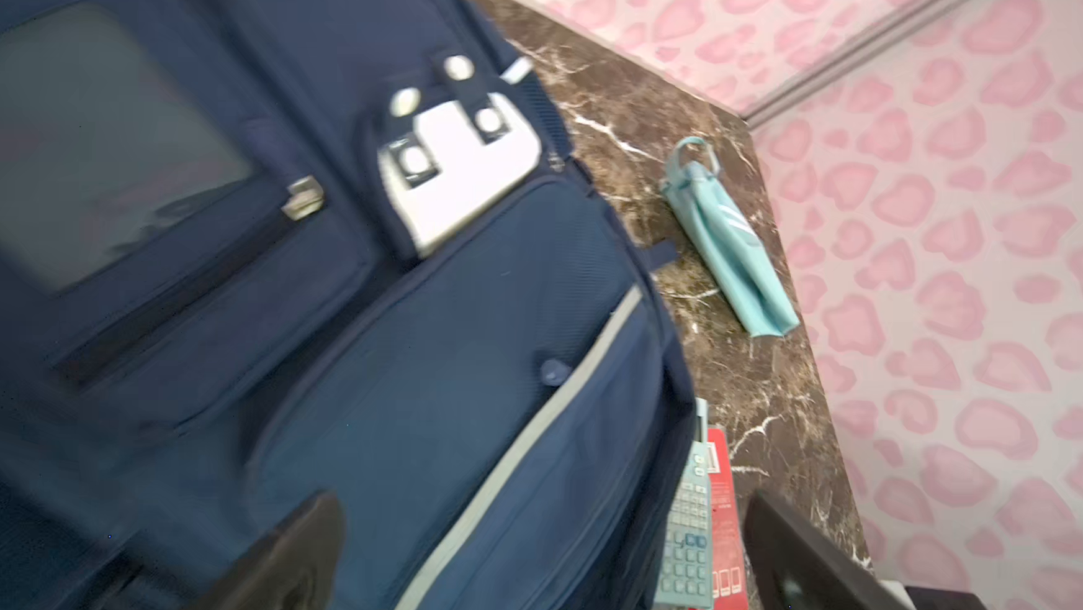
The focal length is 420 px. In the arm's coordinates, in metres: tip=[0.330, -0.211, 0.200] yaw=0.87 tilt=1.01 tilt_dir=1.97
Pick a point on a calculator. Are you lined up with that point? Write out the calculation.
Calculator: at (686, 574)
Going straight down, the gripper lands at: (373, 490)
Gap right in the picture ≈ 0.279 m
Gap up in the picture ≈ -0.073 m
Picture right, in the arm's axes = (cos(yaw), sin(yaw)) = (cos(0.87), sin(0.87)) = (0.645, 0.764)
Picture up, in the arm's axes = (-sin(yaw), cos(yaw)) = (-0.764, 0.645)
Move = gap right × picture right + gap up × picture up = 0.279 × (0.645, 0.764) + (-0.073) × (-0.764, 0.645) = (0.236, 0.166) m
Goal = tip + move = (0.330, -0.211) + (0.236, 0.166) = (0.566, -0.045) m
Length of the move = √(0.236² + 0.166²) = 0.289 m
Lined up (within 0.02 m)? 0.289 ≥ 0.02, so no
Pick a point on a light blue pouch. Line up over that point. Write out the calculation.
Light blue pouch: at (710, 217)
Going straight down, the gripper lands at: (373, 490)
Gap right in the picture ≈ 0.336 m
Gap up in the picture ≈ 0.244 m
Picture right, in the arm's axes = (cos(yaw), sin(yaw)) = (cos(0.87), sin(0.87)) = (0.645, 0.764)
Picture up, in the arm's axes = (-sin(yaw), cos(yaw)) = (-0.764, 0.645)
Move = gap right × picture right + gap up × picture up = 0.336 × (0.645, 0.764) + 0.244 × (-0.764, 0.645) = (0.030, 0.414) m
Goal = tip + move = (0.330, -0.211) + (0.030, 0.414) = (0.360, 0.203) m
Length of the move = √(0.030² + 0.414²) = 0.415 m
Already lined up (within 0.02 m)? 0.415 ≥ 0.02, so no
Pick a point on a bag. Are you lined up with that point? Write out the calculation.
Bag: at (305, 277)
Going straight down, the gripper lands at: (373, 490)
Gap right in the picture ≈ -0.044 m
Gap up in the picture ≈ 0.086 m
Picture right, in the arm's axes = (cos(yaw), sin(yaw)) = (cos(0.87), sin(0.87)) = (0.645, 0.764)
Picture up, in the arm's axes = (-sin(yaw), cos(yaw)) = (-0.764, 0.645)
Move = gap right × picture right + gap up × picture up = -0.044 × (0.645, 0.764) + 0.086 × (-0.764, 0.645) = (-0.094, 0.022) m
Goal = tip + move = (0.330, -0.211) + (-0.094, 0.022) = (0.236, -0.189) m
Length of the move = √((-0.094)² + 0.022²) = 0.097 m
Lined up (within 0.02 m)? 0.097 ≥ 0.02, so no
